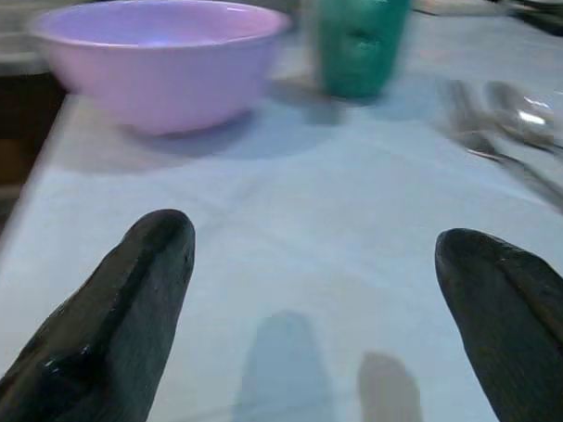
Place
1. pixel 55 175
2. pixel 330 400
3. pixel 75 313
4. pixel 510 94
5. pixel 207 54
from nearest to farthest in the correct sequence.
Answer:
pixel 75 313, pixel 330 400, pixel 207 54, pixel 55 175, pixel 510 94

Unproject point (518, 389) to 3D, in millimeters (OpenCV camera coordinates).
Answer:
(43, 33, 67)

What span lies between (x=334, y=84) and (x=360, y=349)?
223 millimetres

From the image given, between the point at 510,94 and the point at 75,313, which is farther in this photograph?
the point at 510,94

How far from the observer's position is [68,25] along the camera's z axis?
23.9cm

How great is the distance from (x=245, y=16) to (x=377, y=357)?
0.256 metres

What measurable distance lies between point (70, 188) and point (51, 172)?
2.3 centimetres

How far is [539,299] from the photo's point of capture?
6.4 centimetres

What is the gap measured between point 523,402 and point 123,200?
0.187 metres

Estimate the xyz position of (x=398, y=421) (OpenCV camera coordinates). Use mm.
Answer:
(36, 65, 115)

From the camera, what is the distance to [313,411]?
0.117 metres

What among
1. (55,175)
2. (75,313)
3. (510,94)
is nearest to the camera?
(75,313)

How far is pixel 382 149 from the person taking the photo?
9.74 inches

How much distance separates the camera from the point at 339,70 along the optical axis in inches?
11.21

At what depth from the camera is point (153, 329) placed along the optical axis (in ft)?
0.239

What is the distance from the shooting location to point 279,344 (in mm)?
135

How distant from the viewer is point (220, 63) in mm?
198

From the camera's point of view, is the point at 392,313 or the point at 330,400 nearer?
the point at 330,400

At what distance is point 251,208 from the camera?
195 millimetres

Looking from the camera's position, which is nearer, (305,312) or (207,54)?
(305,312)

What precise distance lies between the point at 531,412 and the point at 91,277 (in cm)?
8.2

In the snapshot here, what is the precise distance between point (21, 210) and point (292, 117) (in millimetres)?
181

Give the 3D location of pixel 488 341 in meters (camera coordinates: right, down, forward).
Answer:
(0.043, 0.027, 0.076)
